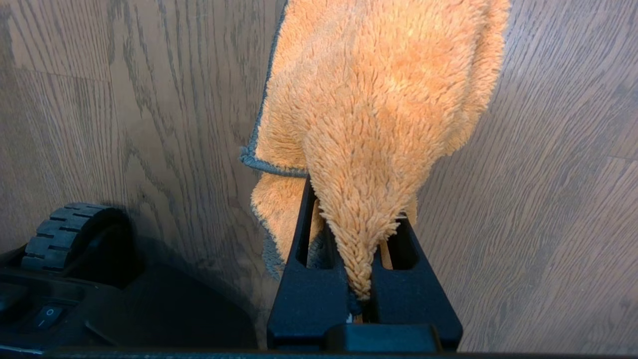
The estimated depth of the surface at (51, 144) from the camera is 448 mm.
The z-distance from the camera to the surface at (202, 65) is 389 mm.
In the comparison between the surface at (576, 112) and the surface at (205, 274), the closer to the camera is the surface at (576, 112).
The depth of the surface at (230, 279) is 525 mm.
